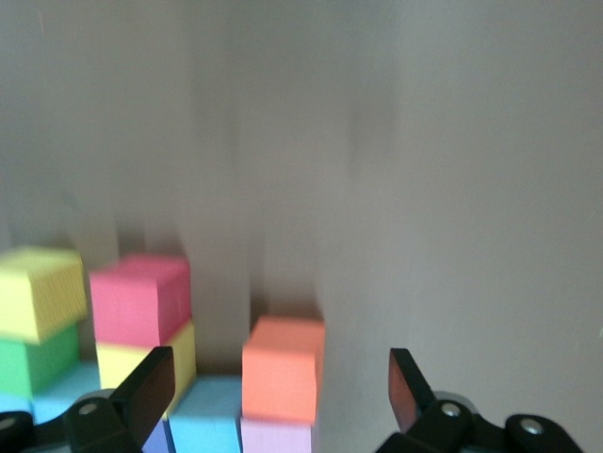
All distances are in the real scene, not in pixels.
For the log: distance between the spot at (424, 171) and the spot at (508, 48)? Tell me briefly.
Around 10.7 centimetres.

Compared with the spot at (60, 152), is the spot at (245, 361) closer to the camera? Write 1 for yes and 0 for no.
1

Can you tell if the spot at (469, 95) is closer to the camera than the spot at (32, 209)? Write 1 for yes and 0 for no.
1

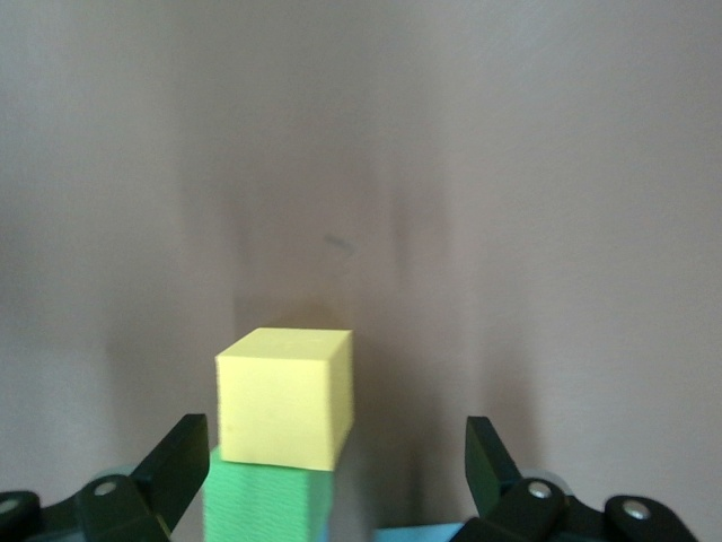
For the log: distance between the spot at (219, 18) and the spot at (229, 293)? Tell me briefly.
Around 17.1 centimetres.

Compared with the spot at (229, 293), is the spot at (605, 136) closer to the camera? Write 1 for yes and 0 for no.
1

